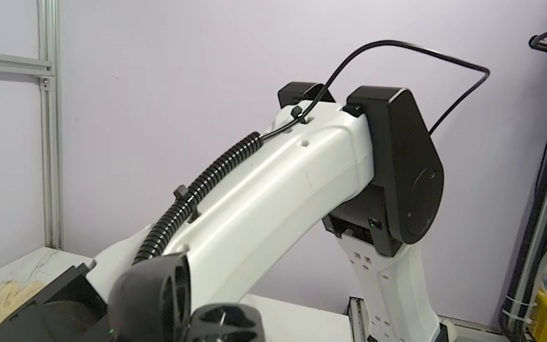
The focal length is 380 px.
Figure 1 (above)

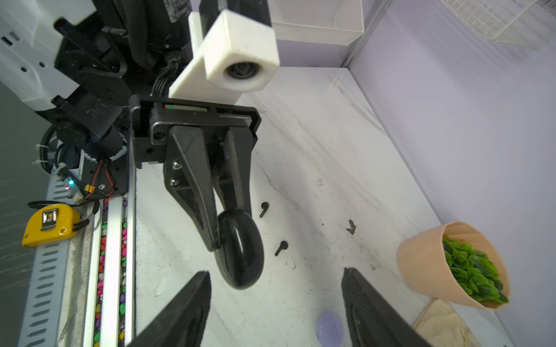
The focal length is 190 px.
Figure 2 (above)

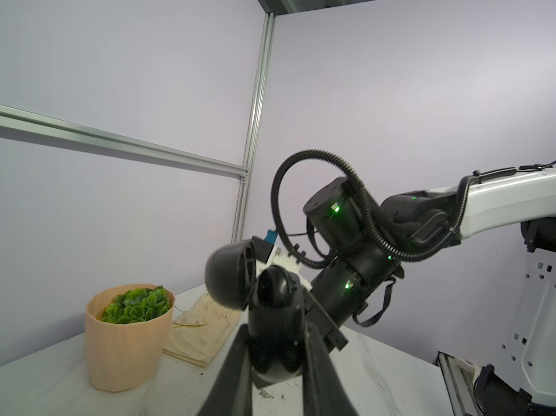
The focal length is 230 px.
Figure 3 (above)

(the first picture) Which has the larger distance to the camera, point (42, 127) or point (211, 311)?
point (42, 127)
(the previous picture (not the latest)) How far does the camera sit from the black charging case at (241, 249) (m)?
0.117 m
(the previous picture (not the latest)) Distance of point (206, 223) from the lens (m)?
0.131 m
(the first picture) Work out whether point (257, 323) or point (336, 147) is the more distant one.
point (336, 147)
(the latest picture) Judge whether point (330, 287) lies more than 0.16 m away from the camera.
yes
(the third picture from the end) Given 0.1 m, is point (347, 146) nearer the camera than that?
no
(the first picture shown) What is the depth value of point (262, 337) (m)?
0.084 m
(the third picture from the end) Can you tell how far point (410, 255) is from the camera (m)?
0.324 m
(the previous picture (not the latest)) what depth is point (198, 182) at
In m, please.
0.130 m
